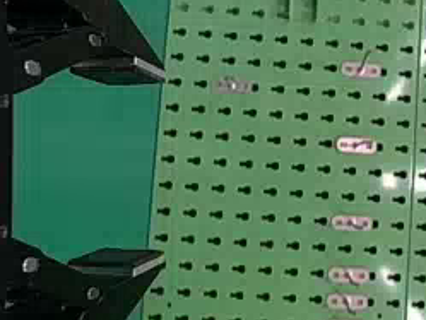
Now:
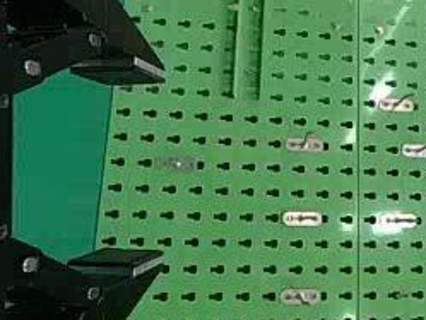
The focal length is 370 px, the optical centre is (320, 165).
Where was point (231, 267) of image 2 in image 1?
[284, 191]
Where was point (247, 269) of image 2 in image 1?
[299, 193]
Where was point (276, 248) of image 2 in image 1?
[329, 174]
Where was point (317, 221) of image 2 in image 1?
[371, 149]
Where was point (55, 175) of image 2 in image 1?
[117, 92]
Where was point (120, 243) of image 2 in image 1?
[178, 161]
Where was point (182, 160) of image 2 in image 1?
[237, 81]
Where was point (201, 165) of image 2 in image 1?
[255, 87]
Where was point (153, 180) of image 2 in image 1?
[208, 101]
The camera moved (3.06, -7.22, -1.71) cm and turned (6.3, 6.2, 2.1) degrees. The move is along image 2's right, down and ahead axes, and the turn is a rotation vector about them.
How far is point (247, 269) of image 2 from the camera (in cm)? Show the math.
In image 1: (299, 193)
Lens distortion: small
Without the rotation = (299, 193) rotated by (-6.3, -6.2, -2.1) degrees = (260, 237)
Parallax in y = 237 - 269 = -32 px
Pixels from centre = 237 - 165 = 72 px
Depth = (focal length * move down - pixels from centre * move ahead) / parallax = (370 * (-7.22) - 72 * (-1.71)) / (-32) = (-2671.4 - (-123.12)) / (-32) = -2548.28 / (-32) = 79.6 cm
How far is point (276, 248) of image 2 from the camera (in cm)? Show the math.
In image 1: (329, 174)
Lens distortion: small
Without the rotation = (329, 174) rotated by (-6.3, -6.2, -2.1) degrees = (290, 216)
Parallax in y = 216 - 248 = -32 px
Pixels from centre = 216 - 165 = 51 px
Depth = (focal length * move down - pixels from centre * move ahead) / parallax = (370 * (-7.22) - 51 * (-1.71)) / (-32) = (-2671.4 - (-87.21)) / (-32) = -2584.19 / (-32) = 80.8 cm
